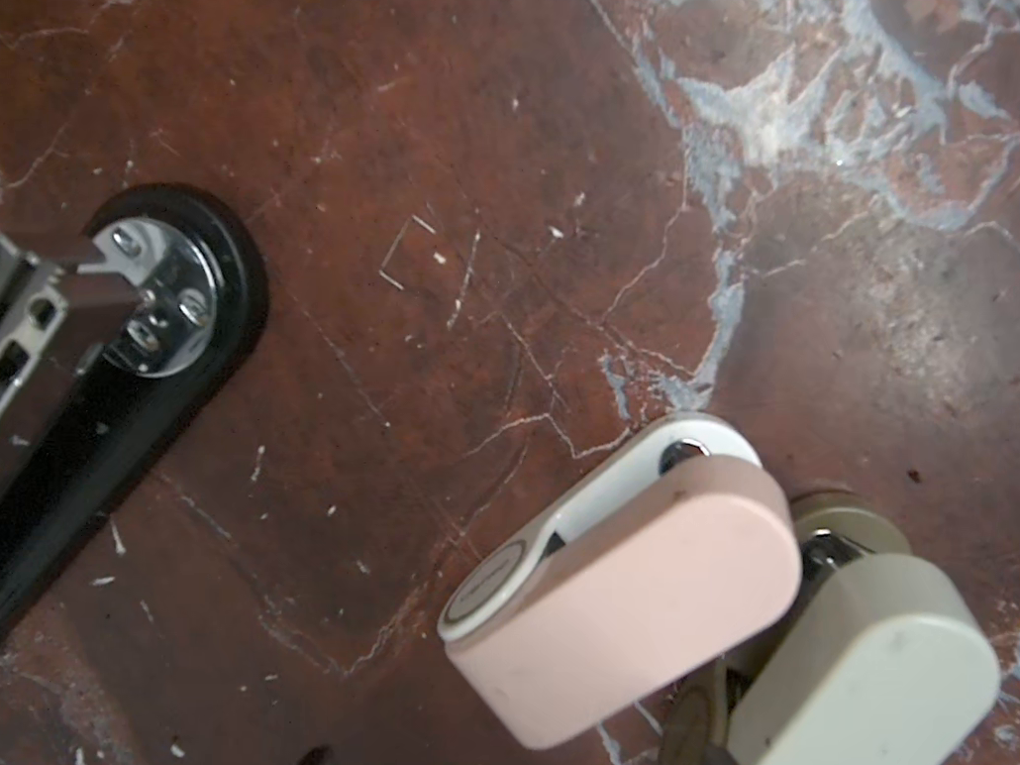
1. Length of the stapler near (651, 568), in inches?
Approximately 2.3 inches.
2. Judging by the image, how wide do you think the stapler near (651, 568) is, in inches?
roughly 1.5 inches
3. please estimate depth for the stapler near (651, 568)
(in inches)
I'd estimate 3.9 inches.
